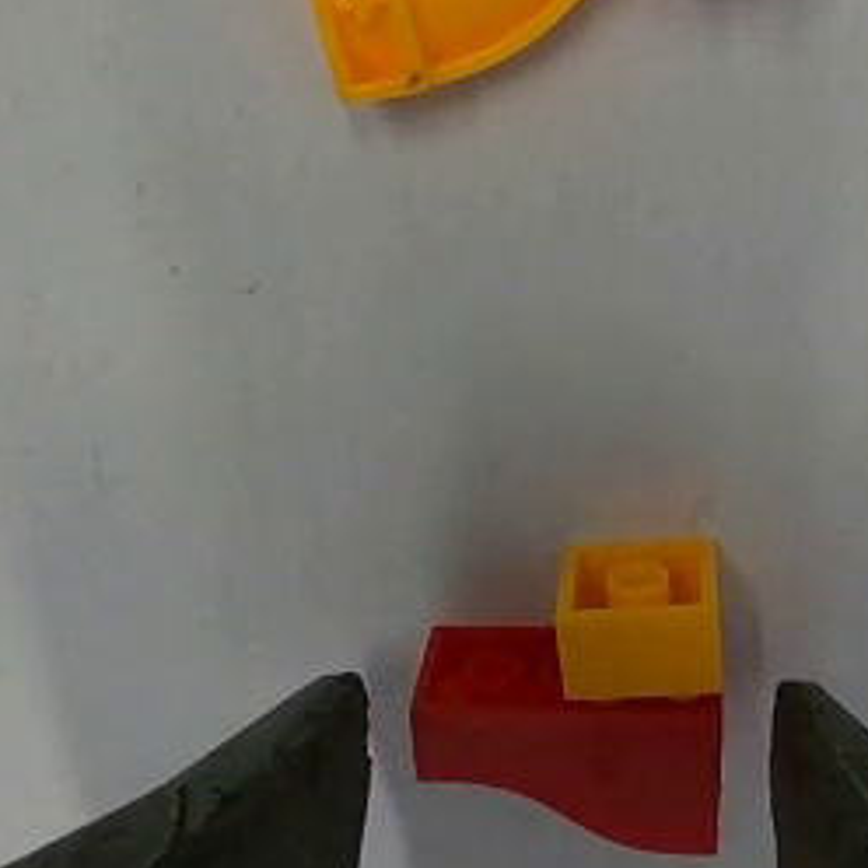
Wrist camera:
Input: Tell me the move, in the camera's own directions (left/right, up/down, forward/back), that brings the small yellow brick at pixel (x=642, y=617) to where the red brick at pixel (x=582, y=761) is.
Output: 0.6 cm left, 1.5 cm down, 0.8 cm forward
Input: Is the small yellow brick at pixel (x=642, y=617) narrow enough for a parallel gripper with a 3 cm stroke? Return a boolean.
Output: true
